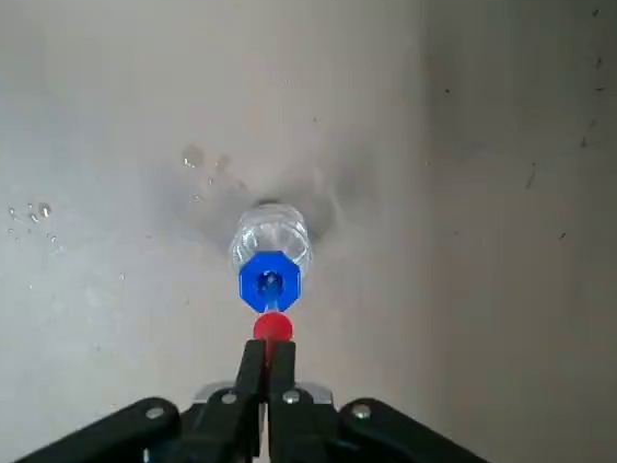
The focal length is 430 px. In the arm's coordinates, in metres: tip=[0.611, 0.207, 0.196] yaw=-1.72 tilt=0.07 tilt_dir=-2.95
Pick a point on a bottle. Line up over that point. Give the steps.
Bottle: at (270, 246)
Spot straight below the gripper: (277, 281)
Error right in the image ≈ -0.005 m
Error up in the image ≈ 0.013 m
Image right, in the arm's axes = (cos(yaw), sin(yaw)) = (cos(-1.72), sin(-1.72)) = (-0.149, -0.989)
Image up, in the arm's axes = (-sin(yaw), cos(yaw)) = (0.989, -0.149)
Move = error right · image right + error up · image up = -0.005 · (-0.149, -0.989) + 0.013 · (0.989, -0.149) = (0.014, 0.003) m
Goal = tip + move = (0.611, 0.207) + (0.014, 0.003) = (0.625, 0.210) m
Length of the move = √(0.014² + 0.003²) = 0.014 m
Lined up before the move (within 0.02 m)? 0.014 < 0.02, so yes
